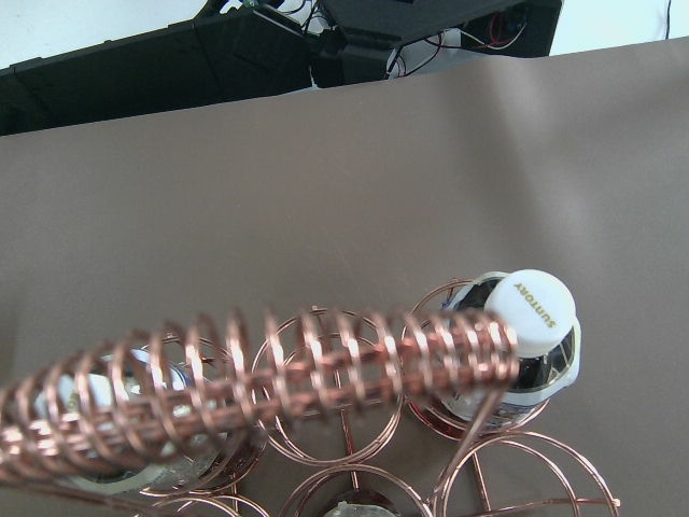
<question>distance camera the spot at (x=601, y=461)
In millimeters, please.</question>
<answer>It's about 355 millimeters away.</answer>
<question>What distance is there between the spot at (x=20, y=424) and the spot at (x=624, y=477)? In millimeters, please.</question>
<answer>They're about 372 millimeters apart.</answer>
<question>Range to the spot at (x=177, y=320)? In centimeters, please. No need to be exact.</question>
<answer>About 42 centimeters from the camera.</answer>
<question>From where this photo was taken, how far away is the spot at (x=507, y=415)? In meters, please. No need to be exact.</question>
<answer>Close to 0.24 meters.</answer>
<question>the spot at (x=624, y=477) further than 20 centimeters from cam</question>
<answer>Yes.</answer>
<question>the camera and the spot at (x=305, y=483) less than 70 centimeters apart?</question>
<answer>Yes.</answer>
